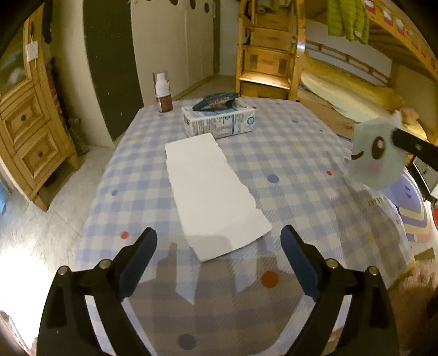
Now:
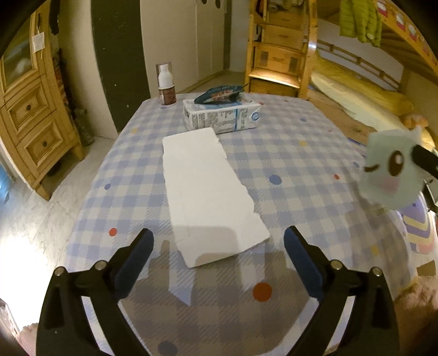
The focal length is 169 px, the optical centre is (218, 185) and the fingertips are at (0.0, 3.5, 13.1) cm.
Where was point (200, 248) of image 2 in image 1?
[209, 244]
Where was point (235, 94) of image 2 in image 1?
[231, 100]
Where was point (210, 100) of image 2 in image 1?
[208, 107]
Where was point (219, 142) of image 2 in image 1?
[219, 146]
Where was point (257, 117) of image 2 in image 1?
[252, 121]
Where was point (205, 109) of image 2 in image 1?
[203, 115]
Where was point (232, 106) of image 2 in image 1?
[228, 112]
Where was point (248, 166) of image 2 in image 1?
[248, 167]
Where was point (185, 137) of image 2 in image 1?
[186, 143]
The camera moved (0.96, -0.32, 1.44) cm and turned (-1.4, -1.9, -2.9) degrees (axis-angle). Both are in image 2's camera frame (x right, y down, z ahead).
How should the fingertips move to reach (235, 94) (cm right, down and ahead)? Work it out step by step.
In image 1: (231, 100)
Lens distortion: too large to triangulate
Depth by eye ≈ 22.7 cm
Right of the camera ≈ 2.6 cm
Down from the camera ≈ -13.7 cm
Offset = (right, down, depth) − fingertips = (2.6, -13.7, 22.7) − (0.0, 3.5, 13.1) = (2.6, -17.2, 9.6) cm
Would closing now pinch that exact spot? no
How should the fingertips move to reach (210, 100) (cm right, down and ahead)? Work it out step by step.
In image 1: (208, 107)
Lens distortion: small
With the camera's turn undone = (208, 107) rotated by (1.4, 1.9, 2.9) degrees = (218, 102)
Parallax in x = 218 − 210 = 8 px, too small to triangulate
Depth by eye ≈ 22.6 cm
Right of the camera ≈ -1.1 cm
Down from the camera ≈ -12.5 cm
Offset = (right, down, depth) − fingertips = (-1.1, -12.5, 22.6) − (0.0, 3.5, 13.1) = (-1.1, -16.0, 9.5) cm
Would closing now pinch that exact spot? no
